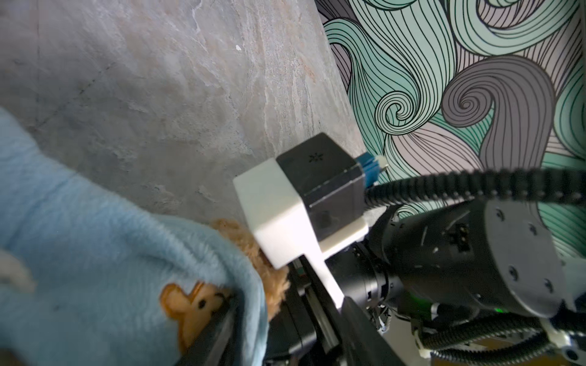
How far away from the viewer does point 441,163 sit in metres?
0.572

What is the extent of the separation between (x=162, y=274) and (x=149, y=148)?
0.474ft

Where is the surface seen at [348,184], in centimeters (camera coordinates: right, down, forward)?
(2.1, -0.1, 7.2)

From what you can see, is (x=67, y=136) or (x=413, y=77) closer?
(x=67, y=136)

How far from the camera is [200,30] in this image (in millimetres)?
240

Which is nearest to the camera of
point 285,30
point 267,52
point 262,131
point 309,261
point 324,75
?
point 309,261

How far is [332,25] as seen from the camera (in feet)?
1.791

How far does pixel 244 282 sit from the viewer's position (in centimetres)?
7.8

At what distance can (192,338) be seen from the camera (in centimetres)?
7.6

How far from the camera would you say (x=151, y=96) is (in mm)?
190

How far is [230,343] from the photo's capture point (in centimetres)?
7.3

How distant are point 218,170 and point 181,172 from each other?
0.132ft

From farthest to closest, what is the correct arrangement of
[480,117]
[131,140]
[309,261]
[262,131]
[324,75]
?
[480,117]
[324,75]
[262,131]
[131,140]
[309,261]

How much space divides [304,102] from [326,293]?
336 millimetres

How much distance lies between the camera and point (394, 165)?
637 millimetres

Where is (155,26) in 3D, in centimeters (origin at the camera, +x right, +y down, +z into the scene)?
(-13.2, -15.0, 20.3)

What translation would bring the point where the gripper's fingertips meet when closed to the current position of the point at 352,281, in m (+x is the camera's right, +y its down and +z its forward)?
(0.045, 0.009, 0.048)

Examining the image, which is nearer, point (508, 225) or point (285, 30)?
point (508, 225)

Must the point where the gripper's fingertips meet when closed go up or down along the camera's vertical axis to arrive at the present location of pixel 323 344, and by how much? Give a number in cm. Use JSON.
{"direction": "down", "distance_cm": 2.6}

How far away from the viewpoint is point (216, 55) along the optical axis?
25.1 centimetres

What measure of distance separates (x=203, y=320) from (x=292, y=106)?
327mm

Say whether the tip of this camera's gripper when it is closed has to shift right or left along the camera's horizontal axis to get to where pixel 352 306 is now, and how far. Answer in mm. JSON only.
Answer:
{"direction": "right", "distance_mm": 25}

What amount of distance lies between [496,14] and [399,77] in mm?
184

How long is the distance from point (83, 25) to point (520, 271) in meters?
0.323

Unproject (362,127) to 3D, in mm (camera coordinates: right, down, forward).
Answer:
(225, -174, 629)

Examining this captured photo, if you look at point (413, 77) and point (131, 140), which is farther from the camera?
point (413, 77)

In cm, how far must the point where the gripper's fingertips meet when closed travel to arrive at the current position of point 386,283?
9.5
